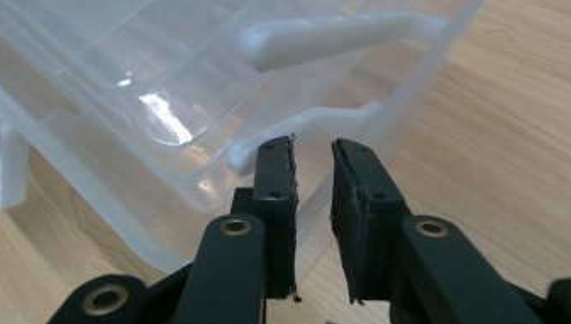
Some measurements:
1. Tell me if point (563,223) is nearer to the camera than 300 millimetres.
Yes
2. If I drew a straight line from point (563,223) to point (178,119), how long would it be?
238 millimetres
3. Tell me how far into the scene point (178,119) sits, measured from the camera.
250 millimetres
